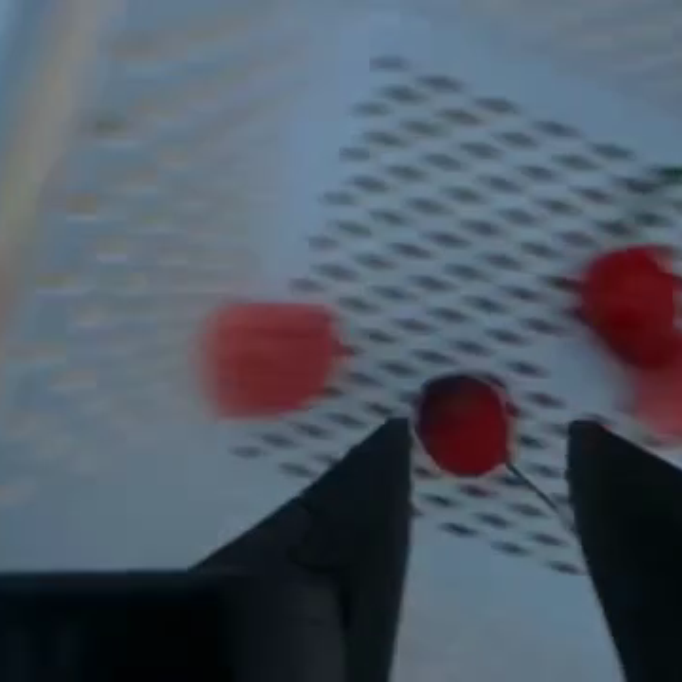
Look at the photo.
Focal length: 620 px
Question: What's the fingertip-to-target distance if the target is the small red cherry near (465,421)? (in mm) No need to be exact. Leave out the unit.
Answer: 34

